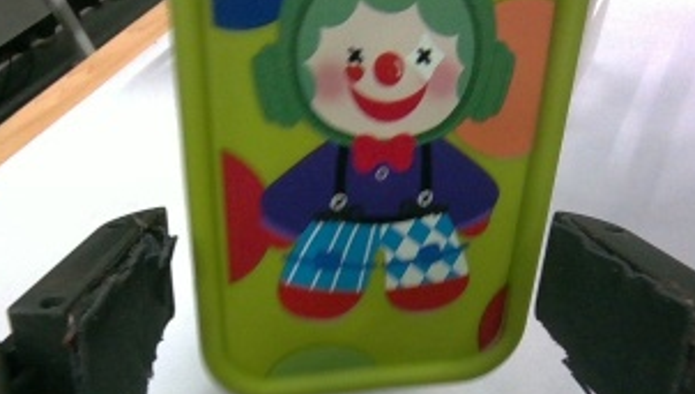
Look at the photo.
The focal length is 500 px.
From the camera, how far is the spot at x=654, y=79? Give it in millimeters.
293 millimeters
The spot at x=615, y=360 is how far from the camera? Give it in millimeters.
81 millimeters
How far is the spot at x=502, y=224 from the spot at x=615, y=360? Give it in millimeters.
29 millimeters
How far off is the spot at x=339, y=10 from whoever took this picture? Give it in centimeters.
7.8 centimeters
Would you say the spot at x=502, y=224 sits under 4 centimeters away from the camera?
No
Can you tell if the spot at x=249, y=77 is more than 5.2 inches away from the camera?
No
